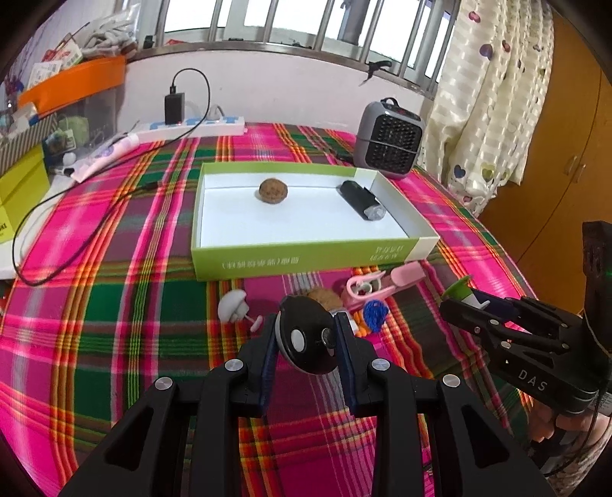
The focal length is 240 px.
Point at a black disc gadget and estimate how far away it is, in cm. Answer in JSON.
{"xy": [305, 325], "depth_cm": 10.4}
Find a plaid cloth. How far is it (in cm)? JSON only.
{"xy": [128, 316], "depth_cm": 13.8}
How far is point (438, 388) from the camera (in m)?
0.061
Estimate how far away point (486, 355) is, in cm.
17.1
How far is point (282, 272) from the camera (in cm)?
19.2
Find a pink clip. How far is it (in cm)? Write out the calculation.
Pixel: (364, 289)
Edge pixels: (377, 272), (387, 297)
Size in pixels = √((387 - 377)² + (297 - 272)²) = 27 px
Actual size ≈ 2.3 cm
Depth = focal length × actual size / size in pixels = 240 × 2.3 / 27 = 20.4 cm
